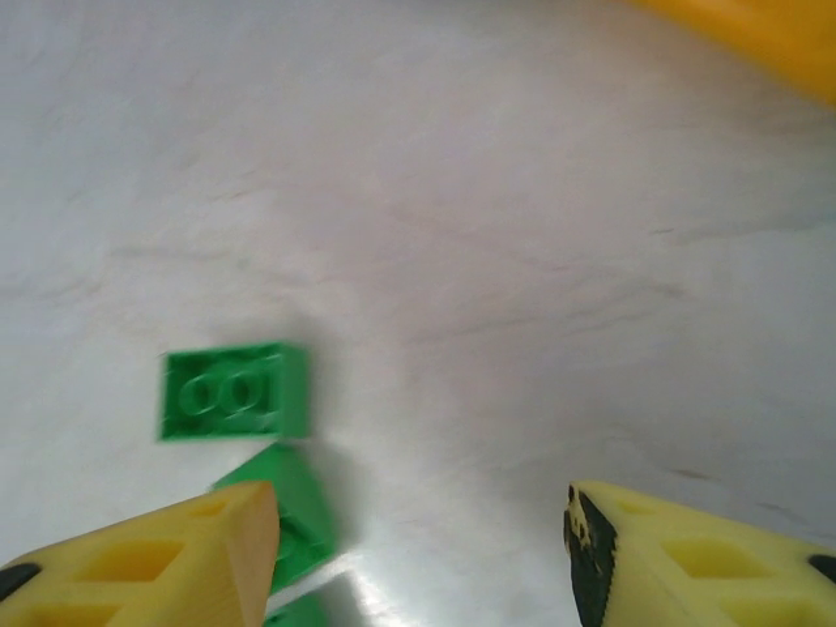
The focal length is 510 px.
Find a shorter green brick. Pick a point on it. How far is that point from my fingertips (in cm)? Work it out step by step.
Where the fingertips would meet: pixel (420, 508), depth ~ 9.3 cm
Shorter green brick: pixel (230, 391), depth ~ 17.6 cm
Ahead = object depth - fingertip depth = 17.6 - 9.3 = 8.3 cm
Right of the fingertips ~ -6.4 cm
Down from the fingertips ~ -0.9 cm
Total distance = sqrt(ahead**2 + right**2 + down**2) = sqrt(8.3**2 + (-6.4)**2 + (-0.9)**2) = 10.5 cm
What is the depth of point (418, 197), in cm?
19.4
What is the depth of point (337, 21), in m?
0.225
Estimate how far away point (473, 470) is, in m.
0.166
